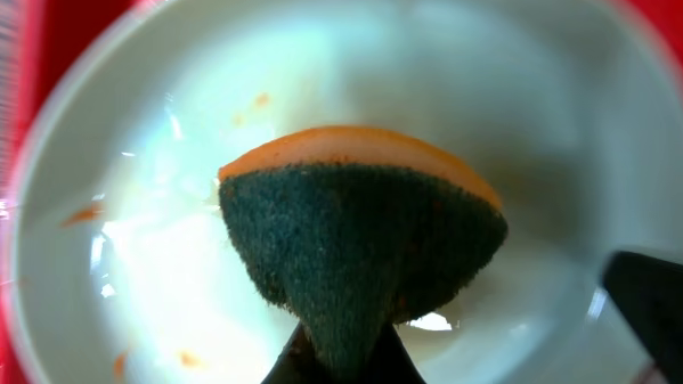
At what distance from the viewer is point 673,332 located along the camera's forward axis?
0.356ft

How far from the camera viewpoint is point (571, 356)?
13.2 cm

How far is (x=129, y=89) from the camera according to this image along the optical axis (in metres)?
0.090

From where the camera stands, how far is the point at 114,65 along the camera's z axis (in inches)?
3.44

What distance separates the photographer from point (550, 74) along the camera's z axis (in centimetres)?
9.7

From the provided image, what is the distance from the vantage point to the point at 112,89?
0.089 metres

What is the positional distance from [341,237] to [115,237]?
0.069 meters

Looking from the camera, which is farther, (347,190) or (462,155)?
(462,155)

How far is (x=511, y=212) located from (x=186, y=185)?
0.318ft

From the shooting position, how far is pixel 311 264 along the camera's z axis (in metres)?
0.069

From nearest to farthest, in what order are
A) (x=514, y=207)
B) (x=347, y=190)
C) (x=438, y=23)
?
(x=347, y=190), (x=438, y=23), (x=514, y=207)

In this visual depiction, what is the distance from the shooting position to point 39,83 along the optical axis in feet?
0.292

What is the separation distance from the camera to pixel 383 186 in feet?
0.226

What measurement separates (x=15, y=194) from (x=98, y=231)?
0.020m

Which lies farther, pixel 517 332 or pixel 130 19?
pixel 517 332

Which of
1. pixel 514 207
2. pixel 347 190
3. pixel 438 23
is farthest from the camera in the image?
pixel 514 207

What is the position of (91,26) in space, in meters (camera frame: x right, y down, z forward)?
(-0.059, -0.039, 0.088)

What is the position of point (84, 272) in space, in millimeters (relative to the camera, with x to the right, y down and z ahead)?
(-69, 22, 100)

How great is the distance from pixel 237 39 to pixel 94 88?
3.6 centimetres

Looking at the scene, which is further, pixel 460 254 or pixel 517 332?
pixel 517 332

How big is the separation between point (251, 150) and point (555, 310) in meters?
0.118

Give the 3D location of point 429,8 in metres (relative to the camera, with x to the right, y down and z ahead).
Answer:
(0.021, -0.044, 0.088)
